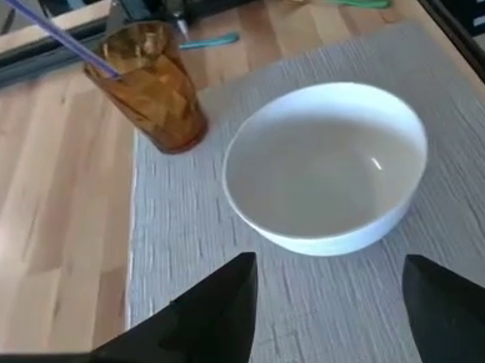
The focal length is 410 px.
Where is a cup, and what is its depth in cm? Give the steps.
Location: (151, 91)
Edges: (125, 115), (180, 63)
Apparent size = sqrt((180 - 125)**2 + (115 - 63)**2) = 76 px
Actual size ~ 7.2 cm
Distance from the camera = focal length * actual size / apparent size = 410 * 7.2 / 76 = 38.8 cm
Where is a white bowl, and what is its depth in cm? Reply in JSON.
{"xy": [326, 156], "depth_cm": 37.7}
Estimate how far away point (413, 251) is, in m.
0.316
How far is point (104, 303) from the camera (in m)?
0.353
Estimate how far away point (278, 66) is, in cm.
49.6
